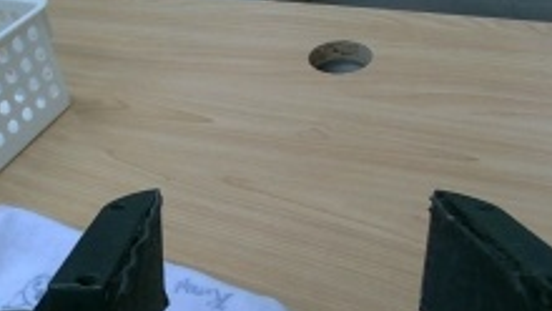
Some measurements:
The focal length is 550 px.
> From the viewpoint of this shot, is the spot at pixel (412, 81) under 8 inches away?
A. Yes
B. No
B
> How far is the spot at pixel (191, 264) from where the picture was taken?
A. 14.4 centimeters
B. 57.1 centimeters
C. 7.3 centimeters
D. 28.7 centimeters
D
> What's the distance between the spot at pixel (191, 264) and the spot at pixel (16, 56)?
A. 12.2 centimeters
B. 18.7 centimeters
B
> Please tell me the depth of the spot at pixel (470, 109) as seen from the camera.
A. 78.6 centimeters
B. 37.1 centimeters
B
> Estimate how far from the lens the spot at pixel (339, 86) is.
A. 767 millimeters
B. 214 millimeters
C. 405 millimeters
C
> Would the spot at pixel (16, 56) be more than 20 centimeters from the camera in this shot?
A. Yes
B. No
A
